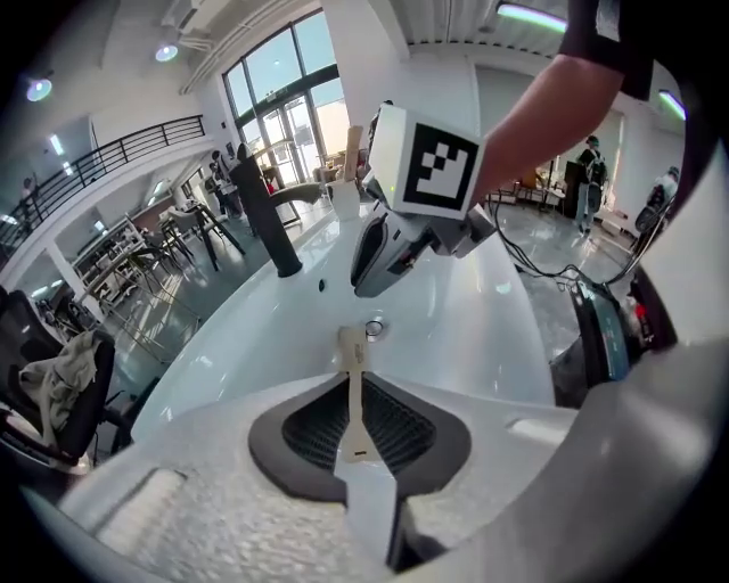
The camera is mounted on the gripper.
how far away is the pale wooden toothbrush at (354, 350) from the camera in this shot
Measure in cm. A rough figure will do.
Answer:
28cm.
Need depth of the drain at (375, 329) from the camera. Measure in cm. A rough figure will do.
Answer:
32cm.
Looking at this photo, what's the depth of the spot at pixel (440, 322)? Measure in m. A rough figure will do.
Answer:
0.28m.
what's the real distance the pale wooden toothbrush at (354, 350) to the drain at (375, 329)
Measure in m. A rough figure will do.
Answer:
0.06m.
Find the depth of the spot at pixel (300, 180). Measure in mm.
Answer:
4003mm.
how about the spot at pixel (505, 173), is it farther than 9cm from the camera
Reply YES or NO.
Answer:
YES.
